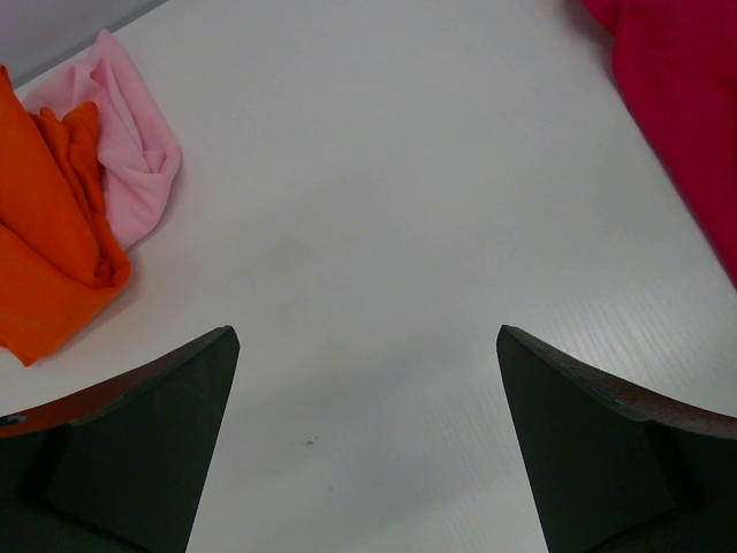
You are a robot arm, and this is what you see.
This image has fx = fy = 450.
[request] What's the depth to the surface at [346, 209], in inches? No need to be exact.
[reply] Roughly 14 inches.
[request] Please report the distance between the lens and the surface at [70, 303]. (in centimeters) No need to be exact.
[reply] Roughly 32 centimeters.
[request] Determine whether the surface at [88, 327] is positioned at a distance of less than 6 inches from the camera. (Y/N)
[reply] N.
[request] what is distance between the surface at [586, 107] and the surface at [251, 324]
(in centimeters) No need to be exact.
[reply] Roughly 29 centimeters.
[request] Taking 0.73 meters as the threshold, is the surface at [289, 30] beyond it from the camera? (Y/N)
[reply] N.
